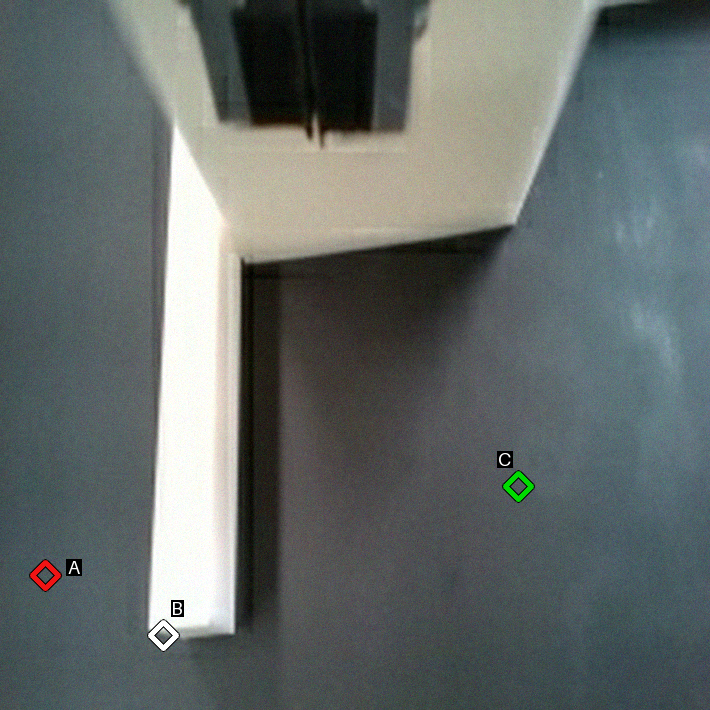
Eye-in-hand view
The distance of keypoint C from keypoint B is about 5.6 inches.
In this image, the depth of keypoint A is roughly 8.1 inches.
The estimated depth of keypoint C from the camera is 7.7 inches.
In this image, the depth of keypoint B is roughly 7.8 inches.
